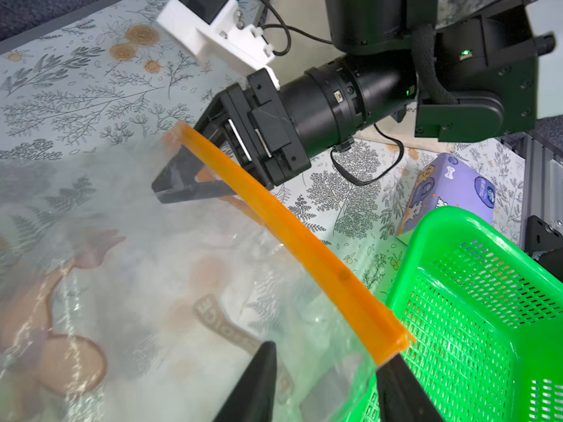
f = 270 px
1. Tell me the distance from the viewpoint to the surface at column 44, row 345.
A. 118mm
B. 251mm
B
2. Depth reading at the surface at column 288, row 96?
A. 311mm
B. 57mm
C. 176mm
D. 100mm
C
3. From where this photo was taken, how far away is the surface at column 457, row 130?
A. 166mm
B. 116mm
A
